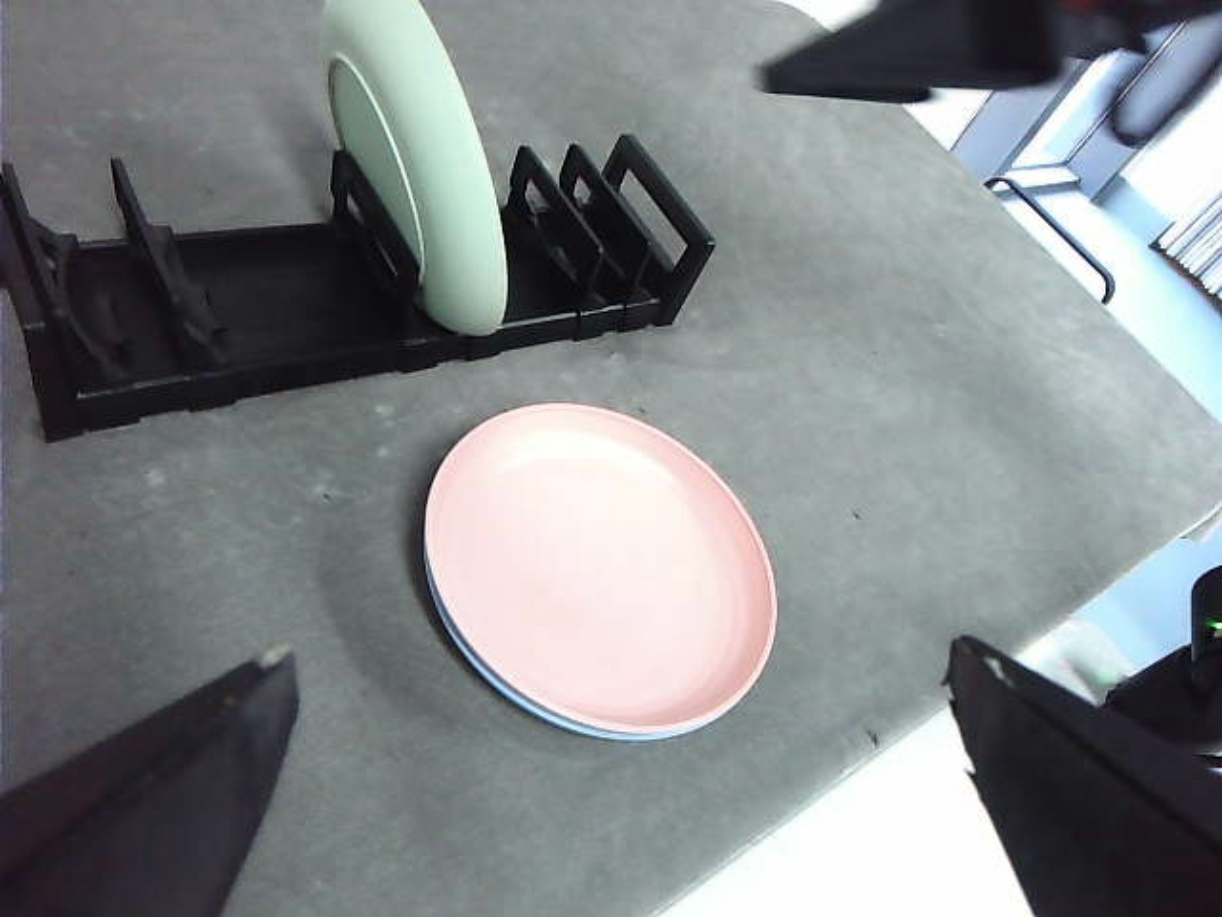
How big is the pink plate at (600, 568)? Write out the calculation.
Physical size ≈ 20.0 cm
Opposite edges: (467, 436), (734, 703)
Size in pixels = sqrt((734 - 467)^2 + (703 - 436)^2) = 378 px
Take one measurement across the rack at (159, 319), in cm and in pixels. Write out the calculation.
Physical size ≈ 13.3 cm
Opposite edges: (337, 154), (379, 373)
Size in pixels = sqrt((379 - 337)^2 + (373 - 154)^2) = 223 px
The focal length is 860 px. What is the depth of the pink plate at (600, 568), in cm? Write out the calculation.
Distance = focal length * physical size / size in pixels = 860 * 20.0 / 378 = 45.5 cm
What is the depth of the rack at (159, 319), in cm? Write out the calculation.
Distance = focal length * physical size / size in pixels = 860 * 13.3 / 223 = 51.3 cm
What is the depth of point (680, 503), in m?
0.533
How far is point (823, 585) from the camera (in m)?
0.553
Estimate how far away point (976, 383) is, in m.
0.762
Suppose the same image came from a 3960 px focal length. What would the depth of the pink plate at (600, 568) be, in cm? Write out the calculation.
Distance = focal length * physical size / size in pixels = 3960 * 20.0 / 378 = 209.5 cm
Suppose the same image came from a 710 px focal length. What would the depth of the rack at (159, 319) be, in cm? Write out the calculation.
Distance = focal length * physical size / size in pixels = 710 * 13.3 / 223 = 42.3 cm
